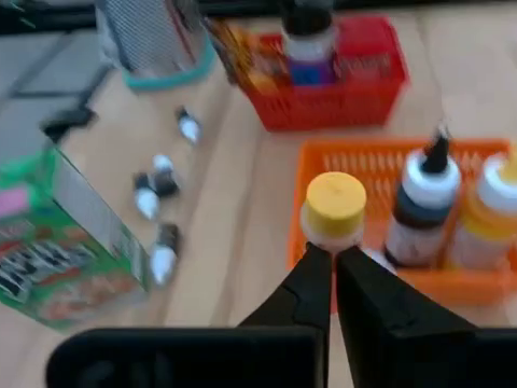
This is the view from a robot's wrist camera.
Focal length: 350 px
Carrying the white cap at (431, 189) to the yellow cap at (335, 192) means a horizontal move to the left in the frame.
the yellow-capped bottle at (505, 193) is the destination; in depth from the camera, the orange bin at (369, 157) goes closer
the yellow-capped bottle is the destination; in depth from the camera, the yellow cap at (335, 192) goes farther
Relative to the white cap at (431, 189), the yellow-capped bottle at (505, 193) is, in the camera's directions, 3.3 cm right, 0.2 cm down and 1.1 cm back.
